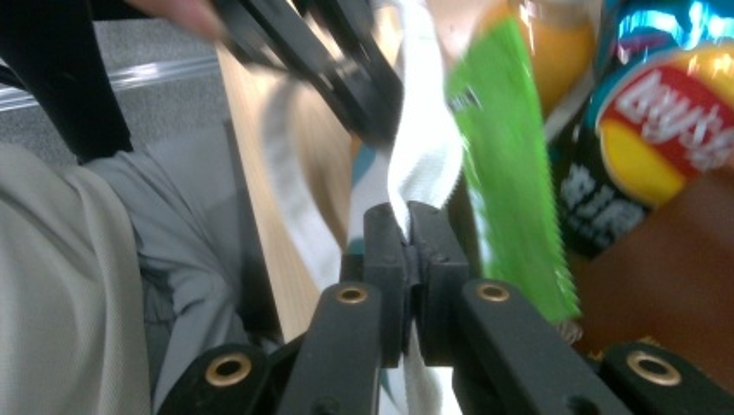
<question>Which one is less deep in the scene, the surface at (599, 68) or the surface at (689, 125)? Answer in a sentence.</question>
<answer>Of the surface at (689, 125) and the surface at (599, 68), the one nearer the lens is the surface at (689, 125).</answer>
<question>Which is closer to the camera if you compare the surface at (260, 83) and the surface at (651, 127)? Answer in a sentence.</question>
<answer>Out of the surface at (260, 83) and the surface at (651, 127), closest to the camera is the surface at (651, 127).</answer>
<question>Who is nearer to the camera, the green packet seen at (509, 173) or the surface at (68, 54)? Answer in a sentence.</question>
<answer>The nearer to the camera, of the green packet seen at (509, 173) and the surface at (68, 54), is the green packet seen at (509, 173).</answer>
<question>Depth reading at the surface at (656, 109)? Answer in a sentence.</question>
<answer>Looking through the camera, the surface at (656, 109) is about 128mm away.</answer>
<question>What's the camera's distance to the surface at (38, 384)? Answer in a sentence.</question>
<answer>The depth of the surface at (38, 384) is 178mm.</answer>
